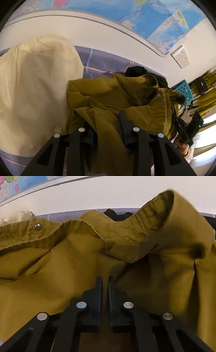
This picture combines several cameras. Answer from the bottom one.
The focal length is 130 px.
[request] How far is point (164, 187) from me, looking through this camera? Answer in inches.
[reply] 9.1 inches
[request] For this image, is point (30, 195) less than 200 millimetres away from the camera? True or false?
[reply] False
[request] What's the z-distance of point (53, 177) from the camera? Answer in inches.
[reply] 10.6 inches
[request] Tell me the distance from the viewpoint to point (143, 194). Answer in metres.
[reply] 0.260 metres
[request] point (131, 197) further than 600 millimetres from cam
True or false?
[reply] False
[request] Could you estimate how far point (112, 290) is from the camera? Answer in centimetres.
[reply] 9.6 centimetres
